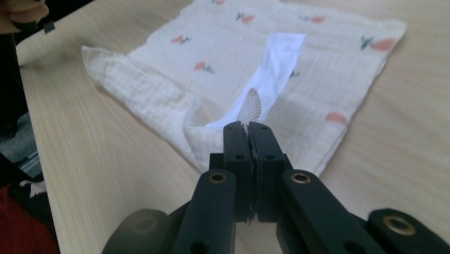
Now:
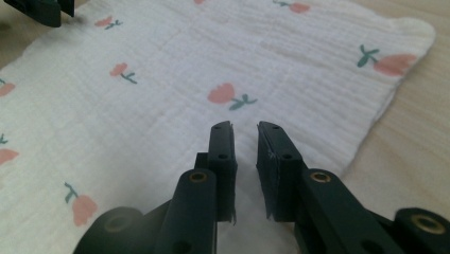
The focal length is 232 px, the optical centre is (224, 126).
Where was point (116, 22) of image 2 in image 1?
[186, 39]
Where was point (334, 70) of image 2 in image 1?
[346, 52]
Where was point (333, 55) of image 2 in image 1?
[344, 44]
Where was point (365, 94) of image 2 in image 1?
[367, 63]
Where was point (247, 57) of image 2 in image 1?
[288, 51]
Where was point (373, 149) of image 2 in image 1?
[375, 90]
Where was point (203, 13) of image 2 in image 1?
[250, 28]
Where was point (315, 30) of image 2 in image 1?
[330, 31]
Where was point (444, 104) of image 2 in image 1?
[415, 63]
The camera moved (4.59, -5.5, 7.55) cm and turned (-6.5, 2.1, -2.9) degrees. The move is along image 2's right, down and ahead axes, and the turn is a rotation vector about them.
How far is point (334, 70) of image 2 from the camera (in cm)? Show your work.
In image 1: (346, 52)
Lens distortion: small
Without the rotation = (346, 52) rotated by (6.5, -2.1, 2.9) degrees = (345, 30)
Shift in y = 30 - 70 = -40 px
Pixels from centre = 30 - 126 = -96 px
Depth = (focal length * move down - pixels from centre * move ahead) / shift = (232 * (-5.5) - (-96) * 7.55) / (-40) = (-1276 - (-724.8)) / (-40) = -551.2 / (-40) = 13.8 cm
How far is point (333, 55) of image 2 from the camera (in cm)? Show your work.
In image 1: (344, 44)
Lens distortion: small
Without the rotation = (344, 44) rotated by (6.5, -2.1, 2.9) degrees = (343, 21)
Shift in y = 21 - 55 = -34 px
Pixels from centre = 21 - 126 = -105 px
Depth = (focal length * move down - pixels from centre * move ahead) / shift = (232 * (-5.5) - (-105) * 7.55) / (-34) = (-1276 - (-792.75)) / (-34) = -483.25 / (-34) = 14.2 cm
